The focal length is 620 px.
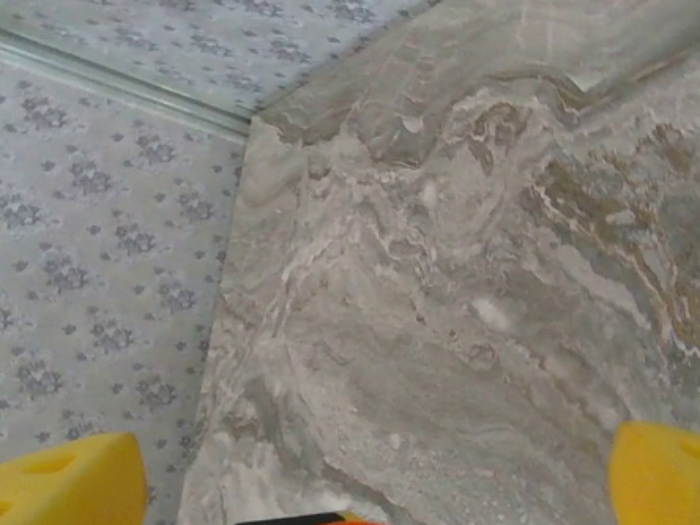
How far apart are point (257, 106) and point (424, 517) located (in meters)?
0.56

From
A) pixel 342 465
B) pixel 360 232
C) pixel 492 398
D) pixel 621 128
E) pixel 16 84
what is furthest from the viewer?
pixel 16 84

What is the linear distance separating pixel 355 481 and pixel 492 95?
28.6 centimetres

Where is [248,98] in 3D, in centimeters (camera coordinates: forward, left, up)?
(76.9, 12.8, 20.7)

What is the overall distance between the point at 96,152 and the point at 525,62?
53.8cm

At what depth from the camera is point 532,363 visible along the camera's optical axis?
33.7 cm

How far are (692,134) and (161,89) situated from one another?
0.64 m

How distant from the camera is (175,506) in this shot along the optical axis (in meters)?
0.76

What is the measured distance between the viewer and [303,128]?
64.6 centimetres

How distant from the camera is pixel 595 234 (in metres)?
0.32

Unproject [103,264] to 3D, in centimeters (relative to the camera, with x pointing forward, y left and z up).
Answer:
(72.9, 28.8, -0.1)

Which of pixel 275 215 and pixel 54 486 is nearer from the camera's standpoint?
pixel 54 486

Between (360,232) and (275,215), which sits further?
(275,215)

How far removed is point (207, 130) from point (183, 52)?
0.14 meters

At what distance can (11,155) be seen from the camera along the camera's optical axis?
682mm

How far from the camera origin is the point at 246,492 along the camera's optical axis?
1.883 ft

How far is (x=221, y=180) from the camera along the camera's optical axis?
81.6cm

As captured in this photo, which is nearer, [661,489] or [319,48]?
[661,489]

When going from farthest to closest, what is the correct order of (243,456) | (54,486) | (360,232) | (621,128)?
(243,456)
(360,232)
(621,128)
(54,486)

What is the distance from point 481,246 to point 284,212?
294 millimetres

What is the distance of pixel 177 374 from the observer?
0.77m

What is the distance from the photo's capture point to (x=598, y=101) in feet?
1.10

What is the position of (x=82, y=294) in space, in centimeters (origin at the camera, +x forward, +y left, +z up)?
(71.5, 30.5, -3.5)
